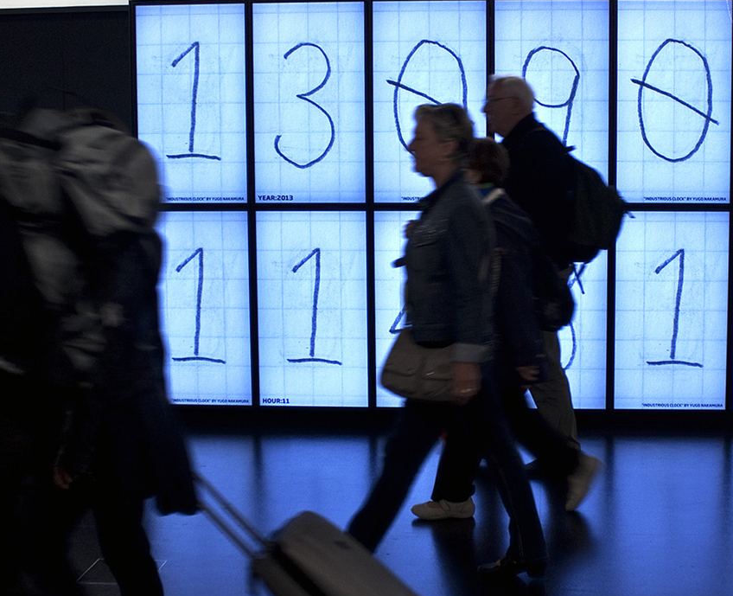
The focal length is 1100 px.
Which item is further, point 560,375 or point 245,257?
point 245,257

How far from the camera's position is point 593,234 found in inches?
190

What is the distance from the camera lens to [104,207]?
2.05 metres

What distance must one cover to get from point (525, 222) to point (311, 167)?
2.57 metres

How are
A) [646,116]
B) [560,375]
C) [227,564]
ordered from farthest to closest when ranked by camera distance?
1. [646,116]
2. [560,375]
3. [227,564]

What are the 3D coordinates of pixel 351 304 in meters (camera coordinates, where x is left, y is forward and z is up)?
(0.09, 6.25, -0.04)

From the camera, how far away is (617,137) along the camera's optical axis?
6176 mm

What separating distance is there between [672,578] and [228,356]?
10.5 ft

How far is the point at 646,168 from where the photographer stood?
6.20 m

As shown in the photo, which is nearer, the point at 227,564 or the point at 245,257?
the point at 227,564

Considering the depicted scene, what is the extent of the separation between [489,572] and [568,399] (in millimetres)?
1428

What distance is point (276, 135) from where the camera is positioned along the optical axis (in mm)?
6235

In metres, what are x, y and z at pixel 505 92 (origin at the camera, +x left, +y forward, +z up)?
(-0.60, 4.79, 0.88)

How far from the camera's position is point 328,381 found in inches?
248

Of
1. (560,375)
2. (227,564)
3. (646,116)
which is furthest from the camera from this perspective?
(646,116)

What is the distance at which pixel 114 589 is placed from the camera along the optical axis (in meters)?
3.65

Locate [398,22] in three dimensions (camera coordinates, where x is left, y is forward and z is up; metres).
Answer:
(-0.17, 6.15, 1.52)

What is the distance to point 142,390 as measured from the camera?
2507mm

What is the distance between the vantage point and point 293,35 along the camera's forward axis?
6.18 metres

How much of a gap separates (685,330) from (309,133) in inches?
93.9

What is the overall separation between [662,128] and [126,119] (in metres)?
3.09

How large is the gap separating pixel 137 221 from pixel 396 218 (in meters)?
4.18
